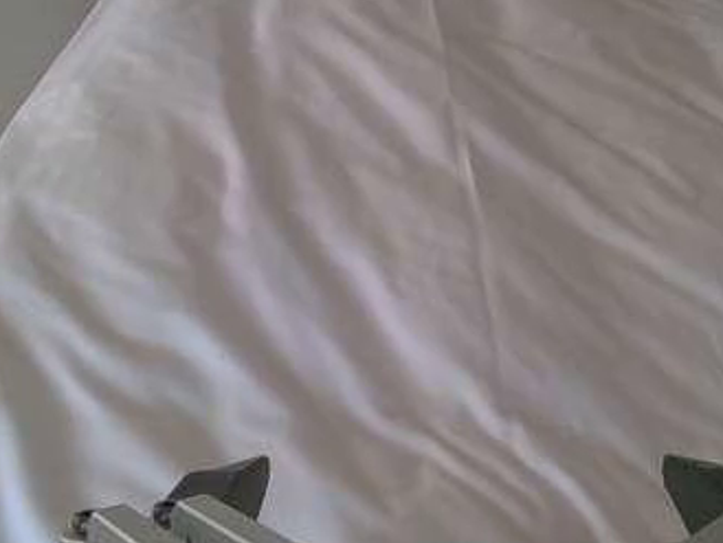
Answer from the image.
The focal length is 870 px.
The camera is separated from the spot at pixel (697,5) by 1.286 m.
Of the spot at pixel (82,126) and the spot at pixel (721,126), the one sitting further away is the spot at pixel (721,126).
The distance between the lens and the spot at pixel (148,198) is 0.674 m.
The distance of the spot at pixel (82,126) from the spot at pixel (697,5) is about 0.954 m.
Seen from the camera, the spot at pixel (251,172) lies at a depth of 0.726 m.
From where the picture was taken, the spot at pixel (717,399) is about 0.596 m away.
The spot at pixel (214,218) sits 0.667 m from the camera.
